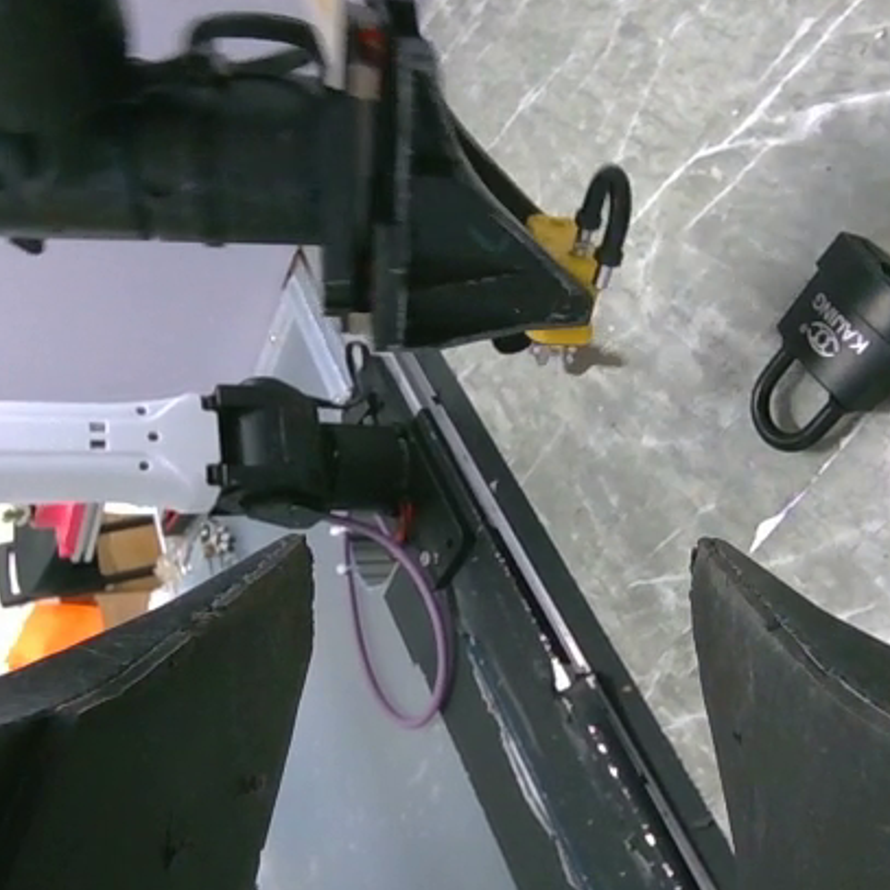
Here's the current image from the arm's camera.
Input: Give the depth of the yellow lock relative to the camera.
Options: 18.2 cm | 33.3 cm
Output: 33.3 cm
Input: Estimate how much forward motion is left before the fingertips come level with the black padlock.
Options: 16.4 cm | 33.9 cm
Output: 16.4 cm
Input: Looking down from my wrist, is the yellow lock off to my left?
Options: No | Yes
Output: No
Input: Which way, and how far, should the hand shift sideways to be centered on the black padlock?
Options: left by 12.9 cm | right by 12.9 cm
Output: right by 12.9 cm
